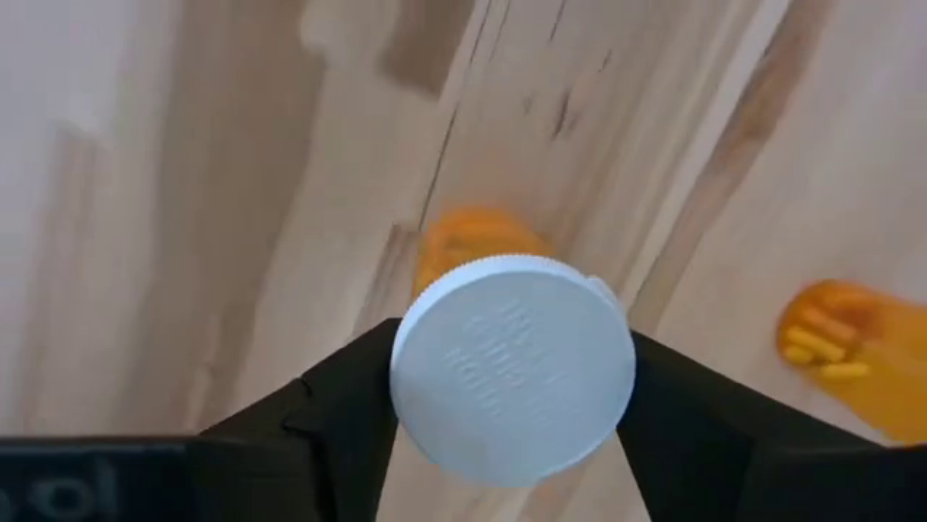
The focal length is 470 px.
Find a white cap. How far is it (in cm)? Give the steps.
Position in the image: (513, 361)
Endpoints: (391, 370), (633, 370)
Size in the image = 633 − 391 = 242 px
Physical size ≈ 4.5 cm
Depth = focal length × physical size ÷ size in the image = 470 × 4.5 ÷ 242 = 8.7 cm
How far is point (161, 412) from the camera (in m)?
0.163
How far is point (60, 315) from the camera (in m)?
0.150
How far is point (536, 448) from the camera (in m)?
0.090
